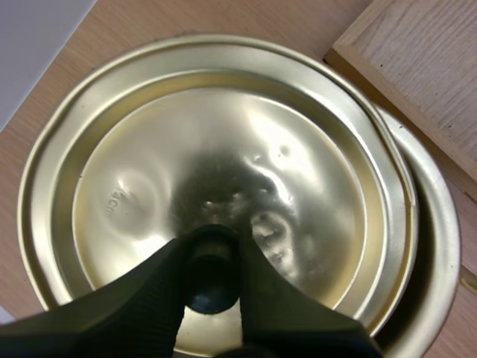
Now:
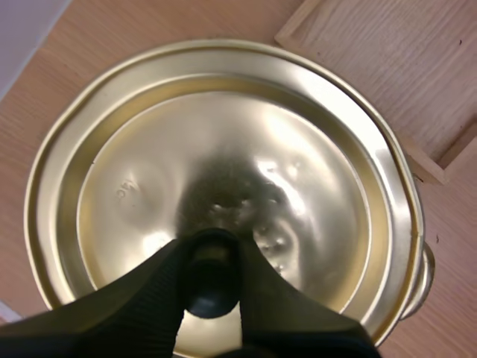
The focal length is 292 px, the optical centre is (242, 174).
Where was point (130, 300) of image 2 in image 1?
on the gripper
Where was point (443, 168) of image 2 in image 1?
out of view
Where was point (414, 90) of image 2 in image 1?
out of view
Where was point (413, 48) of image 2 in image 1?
out of view
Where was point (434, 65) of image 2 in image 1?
out of view
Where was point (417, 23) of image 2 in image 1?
out of view
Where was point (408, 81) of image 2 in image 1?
out of view
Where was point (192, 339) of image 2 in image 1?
out of view
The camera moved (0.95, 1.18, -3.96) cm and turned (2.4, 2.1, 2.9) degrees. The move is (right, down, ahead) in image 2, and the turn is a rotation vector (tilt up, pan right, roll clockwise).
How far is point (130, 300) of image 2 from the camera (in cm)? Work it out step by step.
In image 1: it moves with the camera, so can't triangulate
Depth ≈ 7.1 cm
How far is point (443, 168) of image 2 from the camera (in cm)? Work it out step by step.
In image 1: out of view, so can't triangulate
Depth ≈ 22.6 cm
